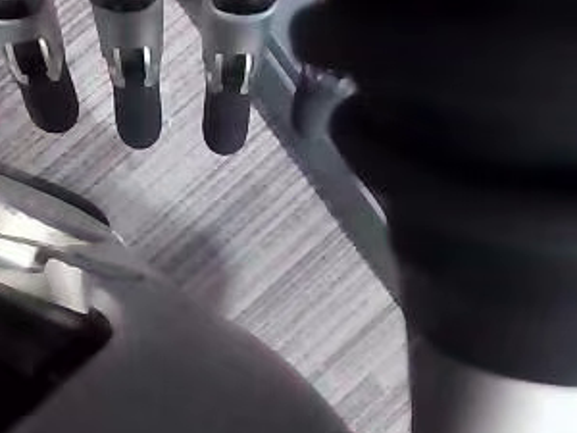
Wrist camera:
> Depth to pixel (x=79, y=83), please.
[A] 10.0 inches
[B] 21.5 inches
B
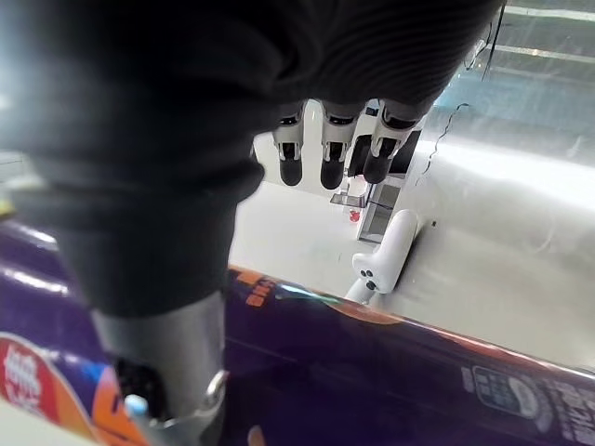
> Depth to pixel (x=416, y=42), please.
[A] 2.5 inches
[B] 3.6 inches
A
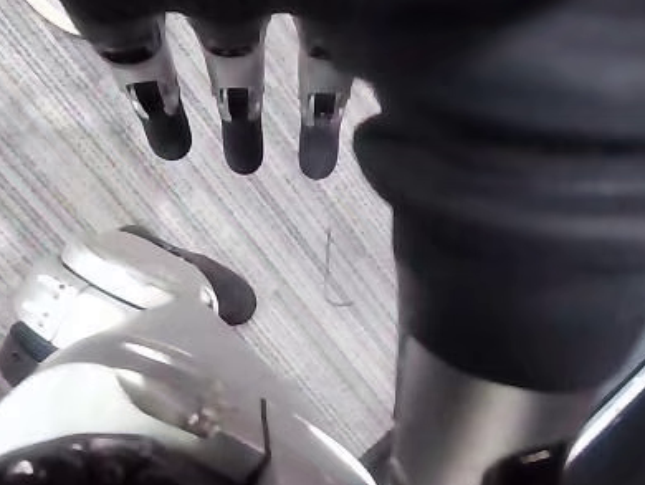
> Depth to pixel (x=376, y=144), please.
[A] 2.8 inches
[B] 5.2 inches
A
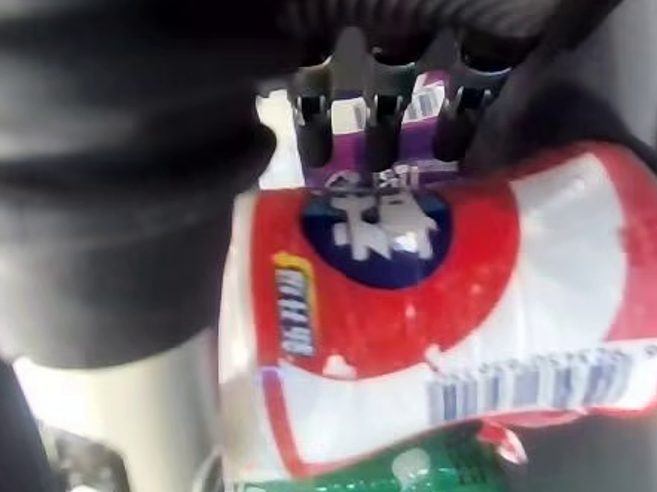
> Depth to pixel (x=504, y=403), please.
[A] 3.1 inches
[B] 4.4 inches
B
